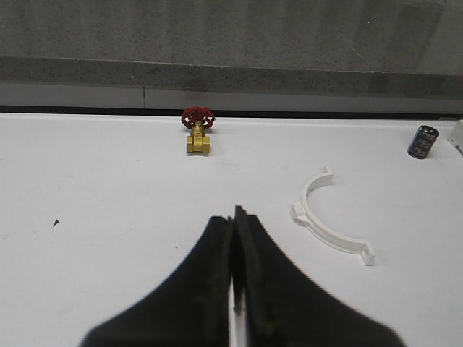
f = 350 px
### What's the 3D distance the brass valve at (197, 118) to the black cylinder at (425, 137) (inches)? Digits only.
13.5

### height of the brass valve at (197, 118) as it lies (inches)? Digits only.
1.6

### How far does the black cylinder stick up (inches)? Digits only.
2.0

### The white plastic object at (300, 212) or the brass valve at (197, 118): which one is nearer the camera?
white plastic object

